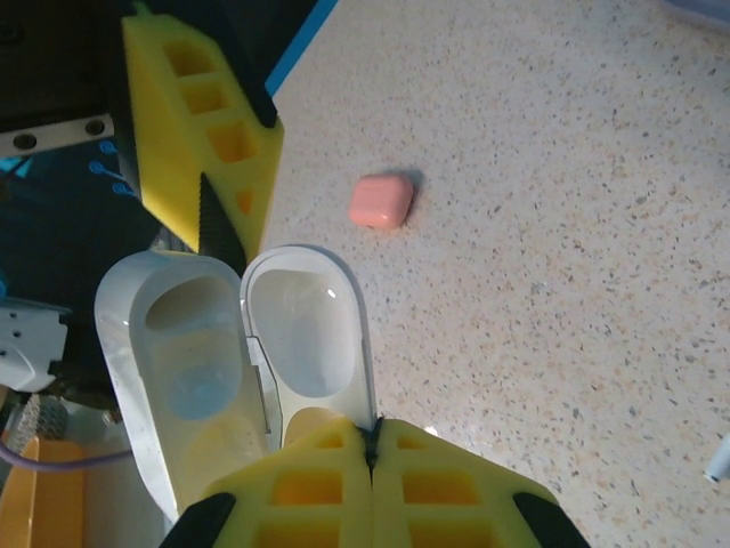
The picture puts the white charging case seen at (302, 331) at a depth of eight centimetres.
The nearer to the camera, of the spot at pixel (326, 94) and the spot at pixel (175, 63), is the spot at pixel (175, 63).
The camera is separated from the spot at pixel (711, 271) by twenty-one centimetres.
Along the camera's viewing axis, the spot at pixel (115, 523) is fifty-six centimetres out.
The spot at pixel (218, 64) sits eleven centimetres from the camera.
